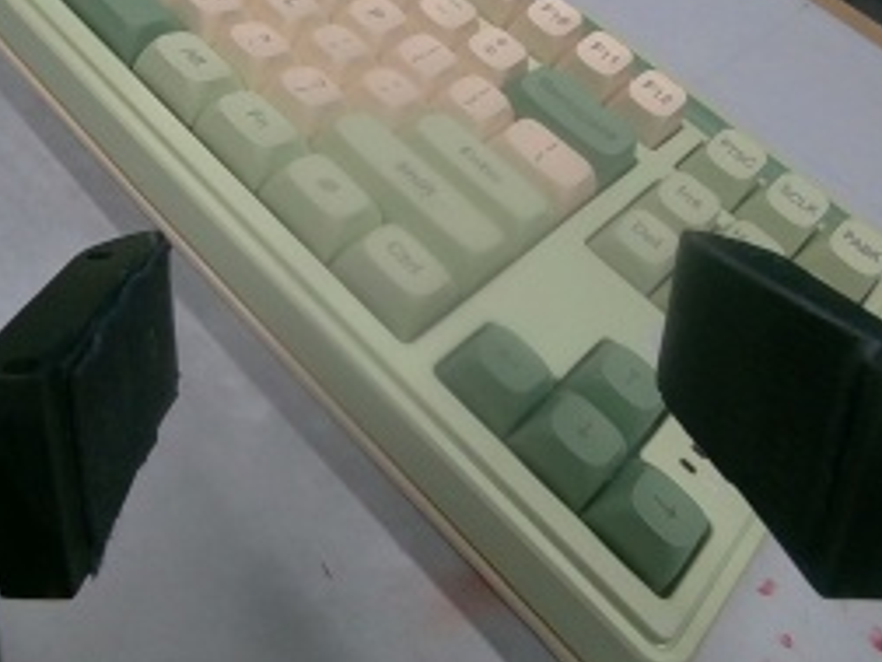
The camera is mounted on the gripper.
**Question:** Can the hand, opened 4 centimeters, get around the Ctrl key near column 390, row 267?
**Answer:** Yep.

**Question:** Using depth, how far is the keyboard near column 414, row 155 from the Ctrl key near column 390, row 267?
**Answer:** 3.5 centimeters.

